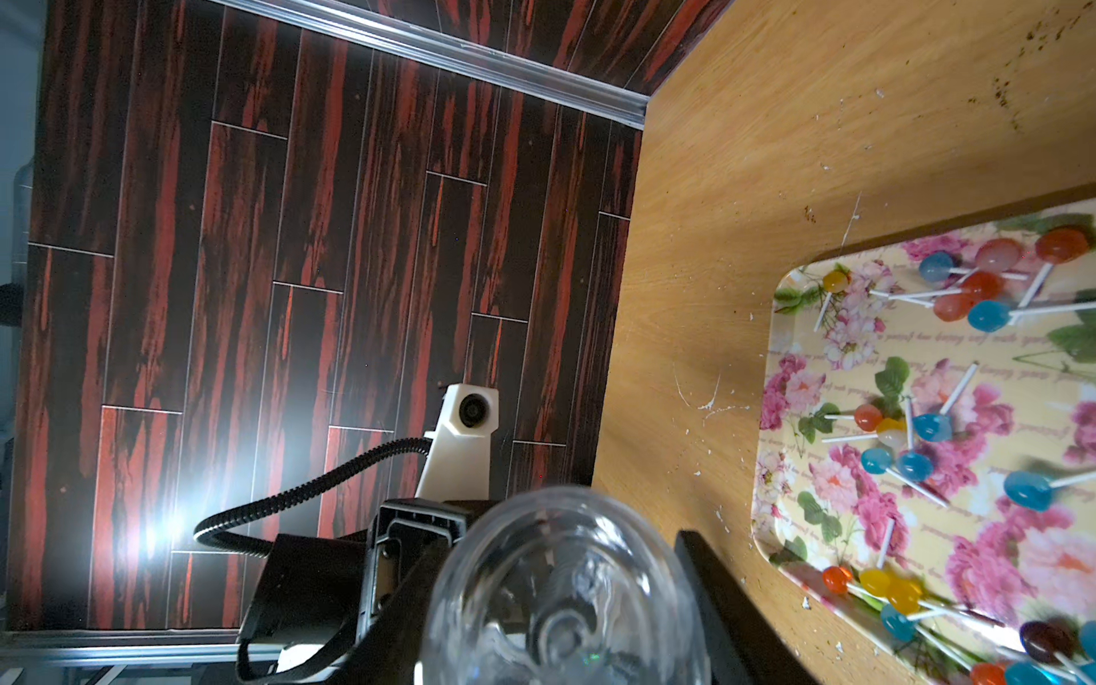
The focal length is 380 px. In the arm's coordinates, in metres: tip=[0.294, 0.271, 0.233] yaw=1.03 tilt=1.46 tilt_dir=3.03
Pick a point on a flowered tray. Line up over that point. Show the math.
Flowered tray: at (764, 427)
Spot straight below the gripper: (557, 557)
Error right in the image ≈ -0.130 m (measured parallel to the ground, though from here the point appears right of the landing spot)
Error up in the image ≈ 0.121 m
Image right, in the arm's axes = (cos(yaw), sin(yaw)) = (cos(1.03), sin(1.03)) = (0.515, 0.857)
Image up, in the arm's axes = (-sin(yaw), cos(yaw)) = (-0.857, 0.515)
Move = error right · image right + error up · image up = -0.130 · (0.515, 0.857) + 0.121 · (-0.857, 0.515) = (-0.171, -0.049) m
New position = tip + move = (0.294, 0.271) + (-0.171, -0.049) = (0.123, 0.222) m
Length of the move = √((-0.171)² + (-0.049)²) = 0.178 m
Lined up to begin with (within 0.02 m)? 0.178 ≥ 0.02, so no
